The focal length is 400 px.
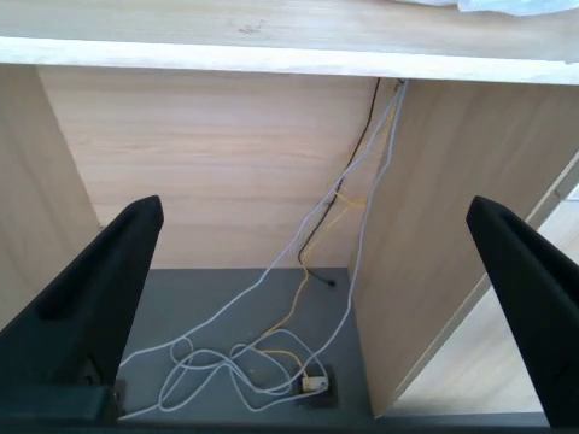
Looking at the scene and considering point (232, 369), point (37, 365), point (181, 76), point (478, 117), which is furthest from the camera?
point (232, 369)

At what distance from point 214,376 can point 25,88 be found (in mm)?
837

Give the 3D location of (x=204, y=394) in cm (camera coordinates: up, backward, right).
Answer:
(-48.9, -110.8, -23.3)

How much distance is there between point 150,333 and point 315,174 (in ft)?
2.232

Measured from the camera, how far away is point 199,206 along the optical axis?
114.9 cm

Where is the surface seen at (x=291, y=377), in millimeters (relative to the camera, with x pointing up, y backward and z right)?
(-457, -1143, 6)

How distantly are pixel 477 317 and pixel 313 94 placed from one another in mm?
562

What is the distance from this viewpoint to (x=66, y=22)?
273mm

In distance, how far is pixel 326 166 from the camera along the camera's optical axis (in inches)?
41.71

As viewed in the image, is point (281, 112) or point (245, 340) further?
point (245, 340)

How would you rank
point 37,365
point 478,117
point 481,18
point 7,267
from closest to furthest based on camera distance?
point 37,365
point 481,18
point 478,117
point 7,267

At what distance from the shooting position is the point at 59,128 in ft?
3.091

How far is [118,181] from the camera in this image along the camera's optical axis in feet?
3.495

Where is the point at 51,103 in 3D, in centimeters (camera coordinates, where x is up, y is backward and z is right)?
(24.9, -89.5, -52.1)

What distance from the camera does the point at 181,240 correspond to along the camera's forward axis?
1.256 metres

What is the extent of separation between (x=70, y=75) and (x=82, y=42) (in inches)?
28.12

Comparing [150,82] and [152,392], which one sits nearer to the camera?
[150,82]

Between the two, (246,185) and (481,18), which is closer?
(481,18)

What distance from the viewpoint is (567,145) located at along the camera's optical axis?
441mm

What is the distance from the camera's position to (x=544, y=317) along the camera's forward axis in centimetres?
9.6

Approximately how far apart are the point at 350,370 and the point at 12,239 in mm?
901

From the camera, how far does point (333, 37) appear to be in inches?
11.62

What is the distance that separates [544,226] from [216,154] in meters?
0.747
